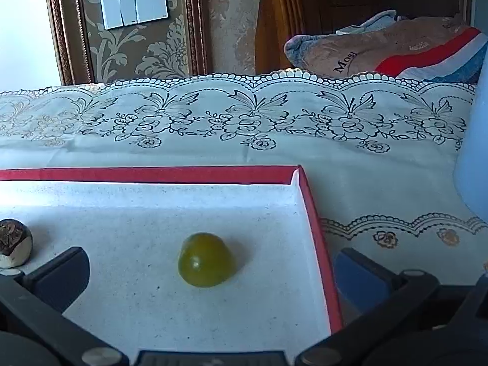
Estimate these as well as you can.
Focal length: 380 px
1. Which way across the photo must the shallow red-edged tray at (316, 223) be dragged so that it reaches the green round fruit at (206, 260)? Answer right or left.
Left
2. Is the green round fruit at (206, 260) narrow enough to fit between fingers that open to 5 cm?
Yep
